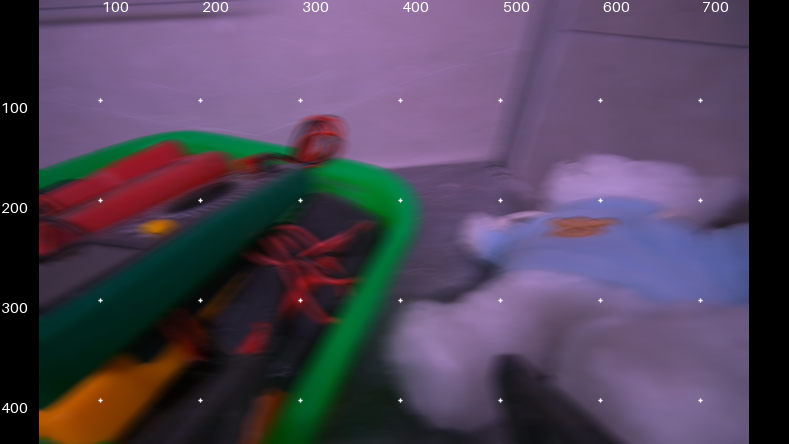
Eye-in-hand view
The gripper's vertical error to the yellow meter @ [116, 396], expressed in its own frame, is 2.8cm down.
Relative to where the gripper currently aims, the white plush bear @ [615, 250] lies 15.2cm right and 0.0cm up.
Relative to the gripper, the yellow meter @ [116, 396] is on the left.
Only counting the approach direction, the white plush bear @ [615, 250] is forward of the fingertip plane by 7.6cm.
